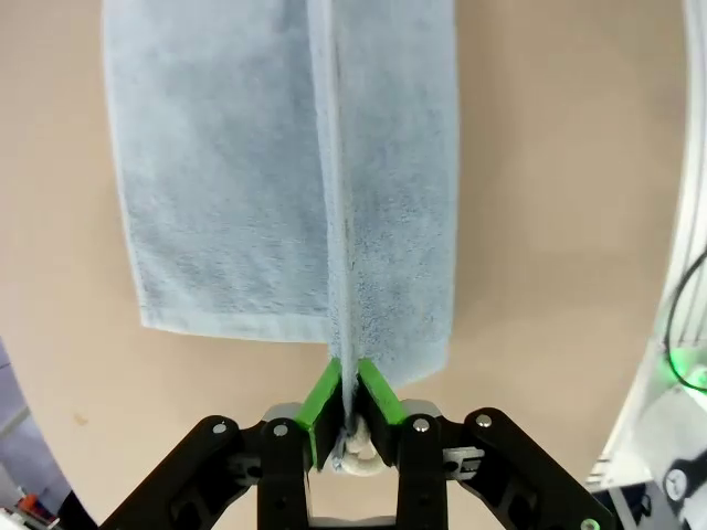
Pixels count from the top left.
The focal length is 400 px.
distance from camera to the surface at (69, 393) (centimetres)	31.8
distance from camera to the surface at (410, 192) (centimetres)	19.7
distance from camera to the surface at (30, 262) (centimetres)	26.8
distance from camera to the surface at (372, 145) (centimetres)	18.7
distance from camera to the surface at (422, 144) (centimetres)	18.9
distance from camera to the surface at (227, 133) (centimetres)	21.5
